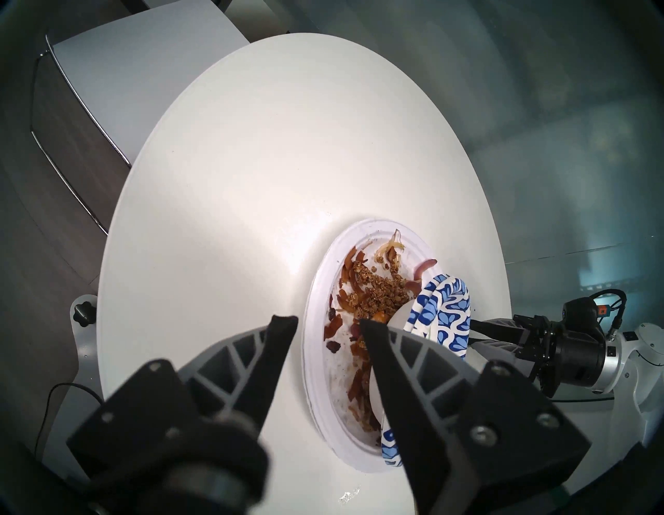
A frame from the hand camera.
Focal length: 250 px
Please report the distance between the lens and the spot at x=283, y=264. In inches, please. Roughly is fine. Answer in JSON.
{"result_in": 8}

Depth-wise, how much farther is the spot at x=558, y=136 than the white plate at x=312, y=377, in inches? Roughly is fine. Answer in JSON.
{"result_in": 16}

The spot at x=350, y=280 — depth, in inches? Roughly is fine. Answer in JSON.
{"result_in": 10}

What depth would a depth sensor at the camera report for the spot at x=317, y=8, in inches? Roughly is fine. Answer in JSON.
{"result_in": 26}

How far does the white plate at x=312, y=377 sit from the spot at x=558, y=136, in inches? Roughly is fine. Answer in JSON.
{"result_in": 34}

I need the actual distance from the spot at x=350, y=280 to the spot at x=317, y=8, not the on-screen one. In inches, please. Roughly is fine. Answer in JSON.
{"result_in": 35}

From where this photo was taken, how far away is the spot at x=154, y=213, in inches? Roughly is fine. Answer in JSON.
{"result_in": 6}

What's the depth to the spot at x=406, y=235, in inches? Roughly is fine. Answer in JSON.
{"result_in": 12}

